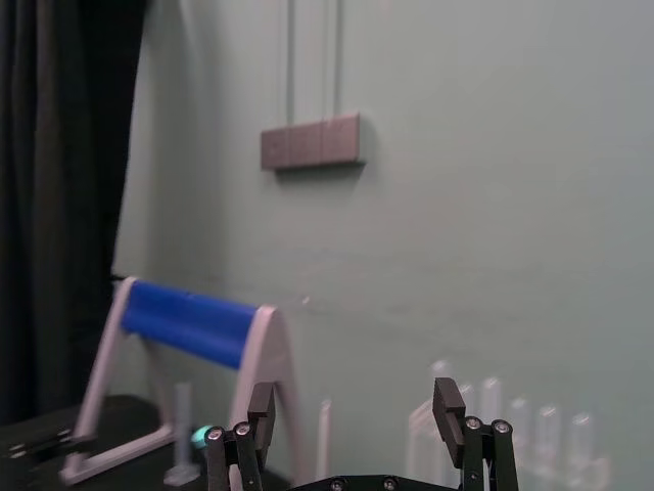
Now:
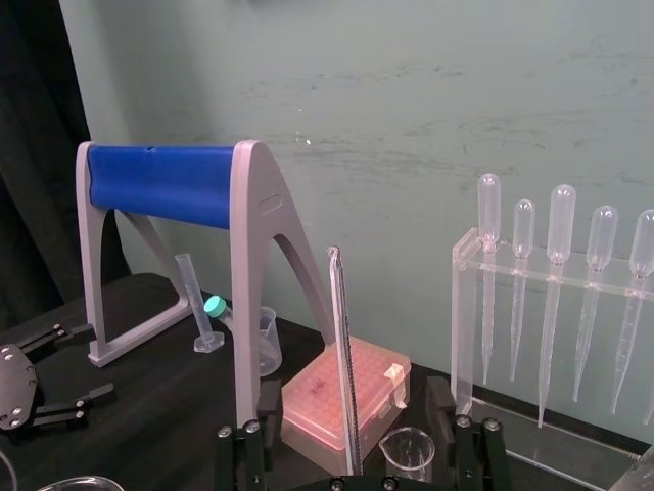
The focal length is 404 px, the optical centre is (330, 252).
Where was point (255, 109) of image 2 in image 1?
[267, 265]
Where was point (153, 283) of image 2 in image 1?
[138, 406]
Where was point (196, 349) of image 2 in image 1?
[165, 481]
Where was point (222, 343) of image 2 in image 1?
[194, 477]
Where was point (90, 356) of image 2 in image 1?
[63, 471]
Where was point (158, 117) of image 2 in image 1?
[180, 254]
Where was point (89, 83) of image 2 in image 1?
[127, 215]
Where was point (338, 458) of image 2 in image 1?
out of view
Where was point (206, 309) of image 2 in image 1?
[194, 439]
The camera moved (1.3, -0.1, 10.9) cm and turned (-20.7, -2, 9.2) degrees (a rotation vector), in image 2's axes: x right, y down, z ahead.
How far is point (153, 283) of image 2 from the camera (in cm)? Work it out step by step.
Match in image 1: (138, 406)
Lens distortion: small
With the camera's turn undone = (138, 406) rotated by (20.7, 2, -9.2) degrees = (182, 277)
Shift in x = 182 - 153 = 29 px
Pixels from centre = 182 - 330 = -148 px
Depth = (focal length * move right - pixels from centre * move ahead) / shift = (404 * 1.3 - (-148) * 10.9) / 29 = (525.2 - (-1613.2)) / 29 = 2138.4 / 29 = 73.7 cm
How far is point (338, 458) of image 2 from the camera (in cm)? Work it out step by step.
Match in image 1: out of view, so can't triangulate
Depth by eye: about 33.2 cm
